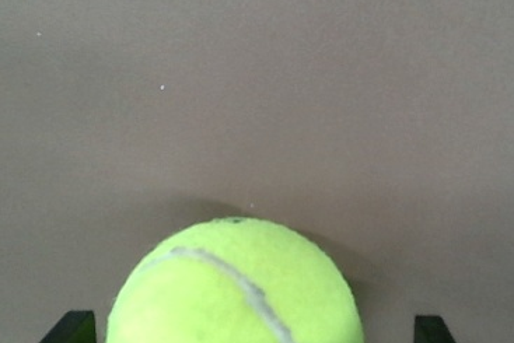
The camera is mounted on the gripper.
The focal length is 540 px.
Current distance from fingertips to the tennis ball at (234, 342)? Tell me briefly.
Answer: Close to 1.7 inches.
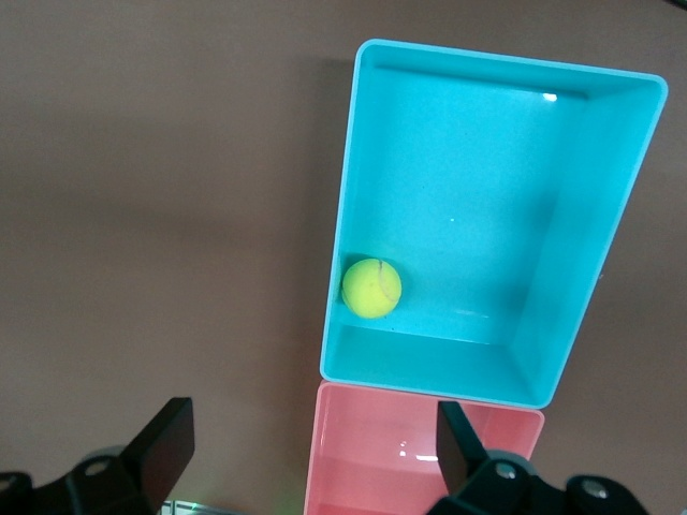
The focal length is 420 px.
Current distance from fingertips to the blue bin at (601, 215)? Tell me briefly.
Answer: Close to 12.9 inches.
